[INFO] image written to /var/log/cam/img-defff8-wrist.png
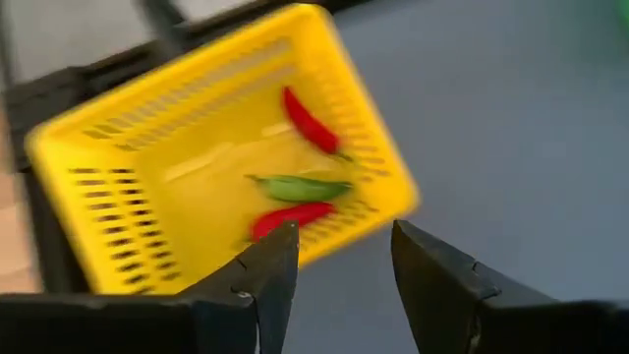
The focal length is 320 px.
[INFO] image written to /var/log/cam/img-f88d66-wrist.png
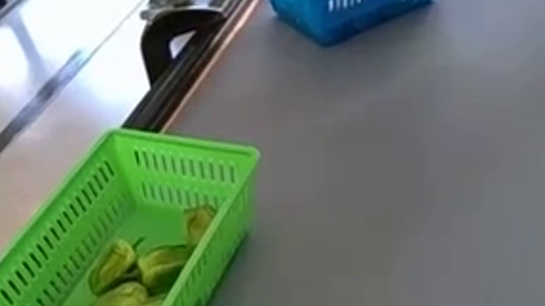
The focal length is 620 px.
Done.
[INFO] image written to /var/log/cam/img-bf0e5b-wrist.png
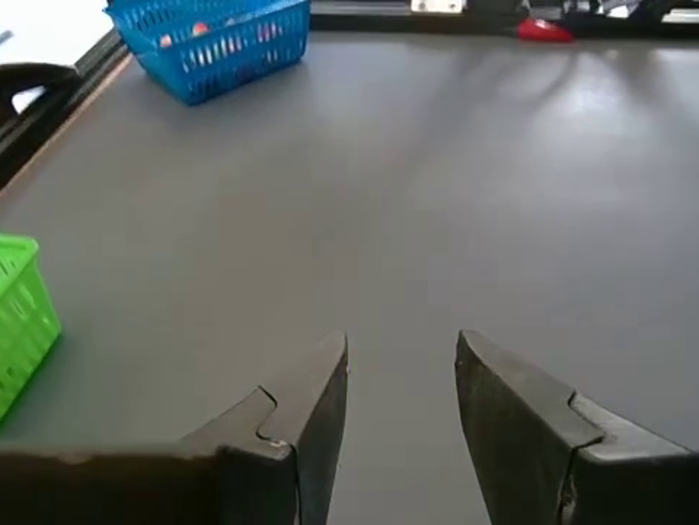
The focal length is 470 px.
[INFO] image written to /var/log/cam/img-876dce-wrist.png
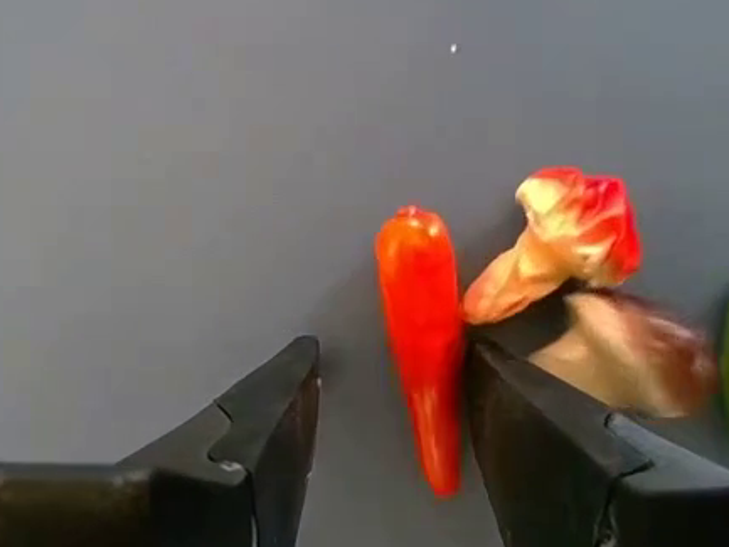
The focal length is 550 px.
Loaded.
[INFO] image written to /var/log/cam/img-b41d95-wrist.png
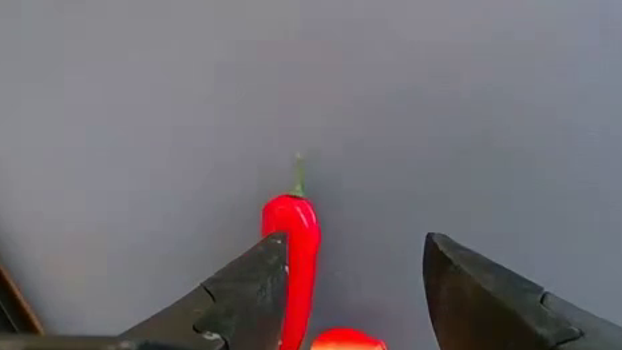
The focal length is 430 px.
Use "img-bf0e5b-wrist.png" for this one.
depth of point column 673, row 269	26cm.
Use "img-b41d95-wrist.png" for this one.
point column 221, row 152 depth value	14cm.
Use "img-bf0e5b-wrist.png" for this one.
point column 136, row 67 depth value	46cm.
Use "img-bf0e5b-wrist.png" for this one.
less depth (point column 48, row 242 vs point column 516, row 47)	Point column 48, row 242.
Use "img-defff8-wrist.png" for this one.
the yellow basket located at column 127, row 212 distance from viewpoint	19cm.
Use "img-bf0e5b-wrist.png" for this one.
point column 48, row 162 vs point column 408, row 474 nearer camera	Point column 408, row 474.
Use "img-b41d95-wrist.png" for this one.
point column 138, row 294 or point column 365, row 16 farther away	Point column 138, row 294.
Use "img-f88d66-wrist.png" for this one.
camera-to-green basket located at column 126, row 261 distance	36cm.
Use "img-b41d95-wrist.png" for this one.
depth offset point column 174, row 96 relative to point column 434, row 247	4cm.
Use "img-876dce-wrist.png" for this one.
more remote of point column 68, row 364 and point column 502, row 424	Point column 68, row 364.
